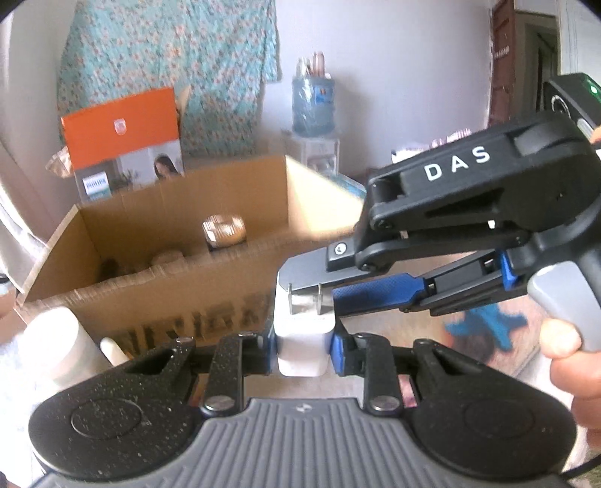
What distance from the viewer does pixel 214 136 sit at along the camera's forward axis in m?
1.52

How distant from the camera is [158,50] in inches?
43.54

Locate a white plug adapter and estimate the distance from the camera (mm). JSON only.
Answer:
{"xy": [302, 338], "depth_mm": 117}

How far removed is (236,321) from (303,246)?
0.08 m

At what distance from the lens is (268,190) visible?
1.300 feet

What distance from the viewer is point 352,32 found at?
142.3 centimetres

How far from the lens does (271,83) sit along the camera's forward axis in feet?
4.83

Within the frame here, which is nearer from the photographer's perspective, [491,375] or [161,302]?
[491,375]

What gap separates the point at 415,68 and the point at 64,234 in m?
2.37

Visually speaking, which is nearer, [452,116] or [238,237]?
[238,237]

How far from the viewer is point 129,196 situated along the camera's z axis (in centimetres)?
31.5

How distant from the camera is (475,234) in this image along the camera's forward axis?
0.297 feet

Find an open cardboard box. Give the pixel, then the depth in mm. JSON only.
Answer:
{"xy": [180, 300], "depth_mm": 182}

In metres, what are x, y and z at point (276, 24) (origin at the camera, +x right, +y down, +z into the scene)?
(-0.159, -1.410, 1.264)

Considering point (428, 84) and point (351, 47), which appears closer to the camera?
point (351, 47)

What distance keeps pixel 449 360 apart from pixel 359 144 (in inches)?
80.18

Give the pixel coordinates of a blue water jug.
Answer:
[314,101]

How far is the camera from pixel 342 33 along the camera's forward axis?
4.622ft

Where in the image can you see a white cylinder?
(60, 345)

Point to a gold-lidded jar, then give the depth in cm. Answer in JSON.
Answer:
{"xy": [224, 232], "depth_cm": 34.5}

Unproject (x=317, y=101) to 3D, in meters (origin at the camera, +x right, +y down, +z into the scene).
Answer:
(0.082, -0.880, 1.415)

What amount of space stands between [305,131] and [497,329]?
1.55 metres
